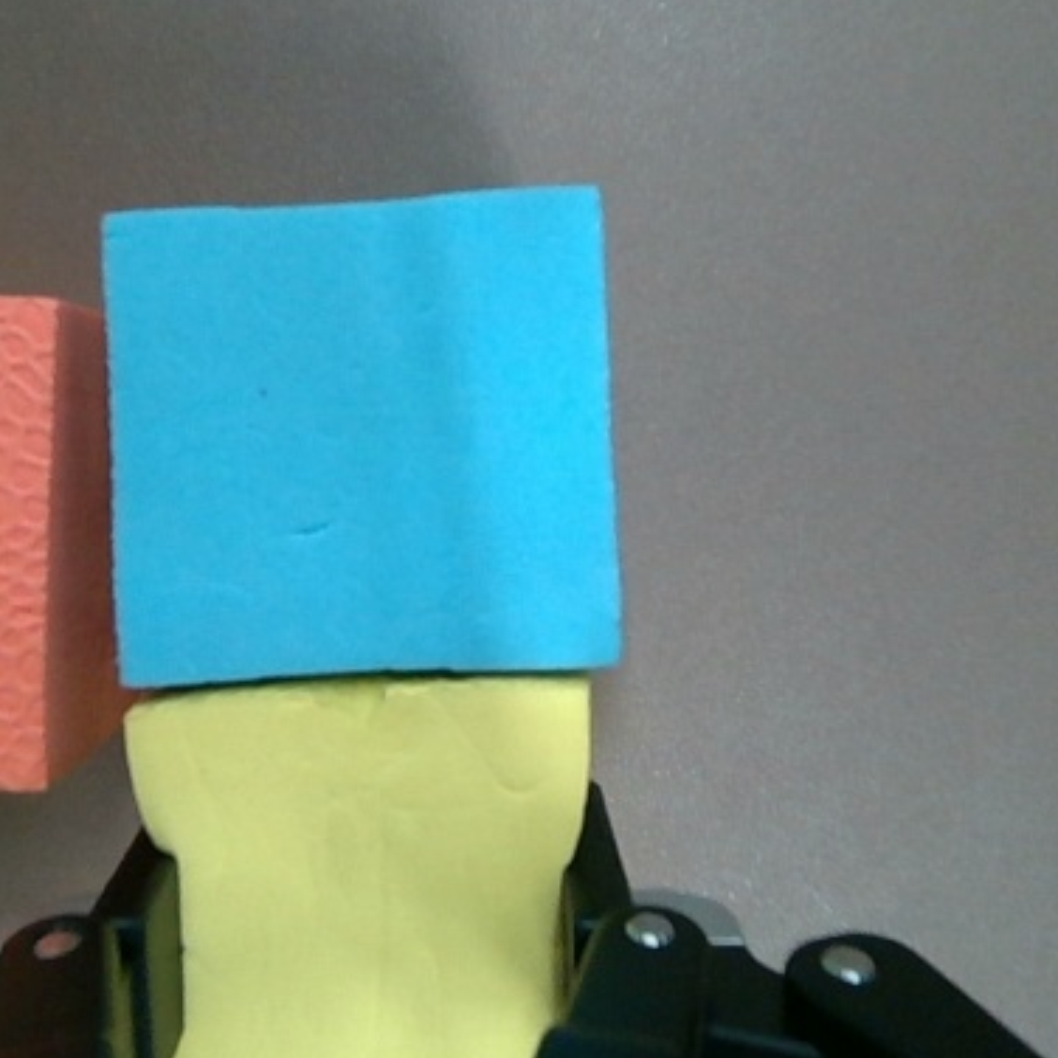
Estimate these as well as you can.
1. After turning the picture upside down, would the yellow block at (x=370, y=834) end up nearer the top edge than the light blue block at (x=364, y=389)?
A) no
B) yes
B
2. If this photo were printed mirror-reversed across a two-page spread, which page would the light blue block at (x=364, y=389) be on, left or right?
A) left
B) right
B
